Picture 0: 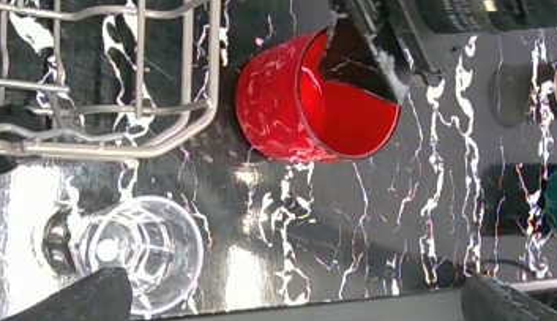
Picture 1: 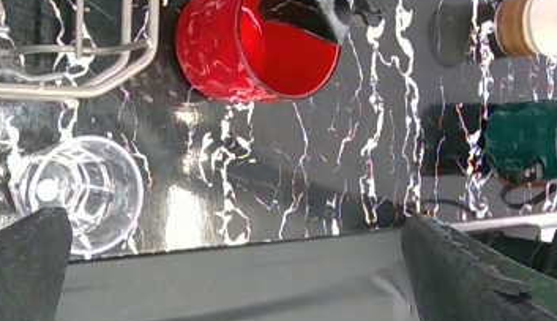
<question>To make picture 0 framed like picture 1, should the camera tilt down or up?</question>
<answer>down</answer>
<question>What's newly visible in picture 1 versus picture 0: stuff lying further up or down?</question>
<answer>down</answer>
